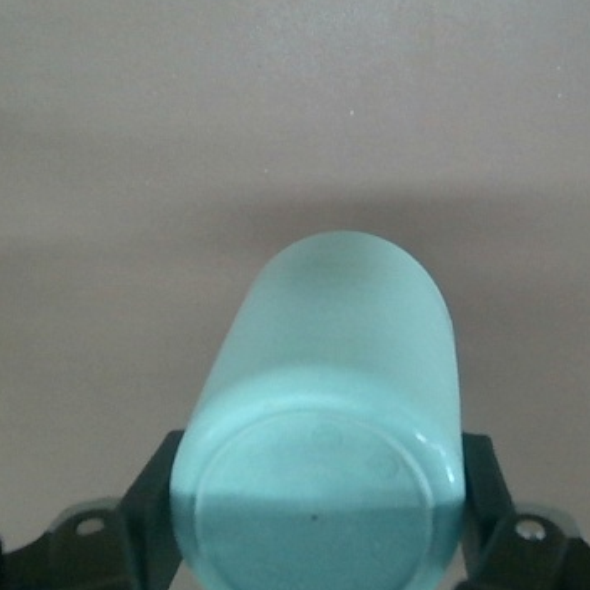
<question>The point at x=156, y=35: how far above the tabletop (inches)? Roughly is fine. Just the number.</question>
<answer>0</answer>
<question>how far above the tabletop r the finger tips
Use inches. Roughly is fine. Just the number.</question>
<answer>9</answer>
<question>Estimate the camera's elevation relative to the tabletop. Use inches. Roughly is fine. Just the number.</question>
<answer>14</answer>
